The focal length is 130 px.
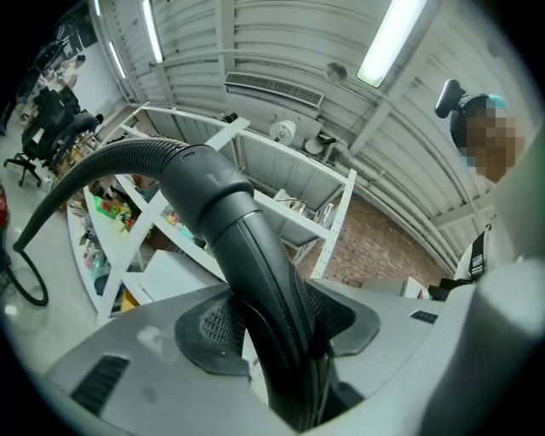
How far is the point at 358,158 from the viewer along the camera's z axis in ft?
4.981

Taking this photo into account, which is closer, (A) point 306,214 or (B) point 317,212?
(A) point 306,214

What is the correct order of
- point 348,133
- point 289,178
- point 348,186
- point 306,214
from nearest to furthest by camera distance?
point 348,186, point 306,214, point 289,178, point 348,133

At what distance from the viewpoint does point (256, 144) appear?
0.911 m

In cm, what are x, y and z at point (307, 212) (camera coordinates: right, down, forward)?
(23.5, -4.4, 93.0)

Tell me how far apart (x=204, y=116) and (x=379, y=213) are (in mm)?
3356

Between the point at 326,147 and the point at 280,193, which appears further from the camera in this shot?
the point at 326,147

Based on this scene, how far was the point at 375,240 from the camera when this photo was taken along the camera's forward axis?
1427 mm

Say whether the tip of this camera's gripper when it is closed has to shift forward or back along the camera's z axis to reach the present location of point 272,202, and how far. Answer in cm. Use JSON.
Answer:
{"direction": "forward", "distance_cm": 56.7}

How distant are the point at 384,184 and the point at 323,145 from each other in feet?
2.914

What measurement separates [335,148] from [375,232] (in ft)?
3.874

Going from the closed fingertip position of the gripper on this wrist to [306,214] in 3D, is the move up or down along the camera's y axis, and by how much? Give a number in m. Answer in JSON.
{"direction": "up", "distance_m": 0.084}

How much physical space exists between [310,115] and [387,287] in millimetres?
1853

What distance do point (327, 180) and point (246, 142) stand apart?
2.306ft

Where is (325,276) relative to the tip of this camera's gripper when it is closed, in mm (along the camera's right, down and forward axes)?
(509, 547, 1115)

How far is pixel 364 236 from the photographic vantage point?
1425 millimetres

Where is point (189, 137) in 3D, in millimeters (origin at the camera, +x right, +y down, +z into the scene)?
(-1075, -1012, 1283)

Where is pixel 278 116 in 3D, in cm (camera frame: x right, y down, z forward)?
(2.7, -120.1, 128.7)

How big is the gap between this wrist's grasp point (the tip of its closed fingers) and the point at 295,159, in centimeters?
89.7

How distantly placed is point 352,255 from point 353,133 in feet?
4.852

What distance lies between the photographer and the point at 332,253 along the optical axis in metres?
1.311

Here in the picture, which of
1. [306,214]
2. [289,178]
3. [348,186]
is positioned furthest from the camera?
[289,178]

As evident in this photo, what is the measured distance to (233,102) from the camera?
133.7 cm

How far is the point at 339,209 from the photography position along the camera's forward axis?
0.707m

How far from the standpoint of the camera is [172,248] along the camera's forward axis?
112.5 cm

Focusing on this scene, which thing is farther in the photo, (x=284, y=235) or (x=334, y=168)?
(x=334, y=168)

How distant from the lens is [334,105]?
1114 mm
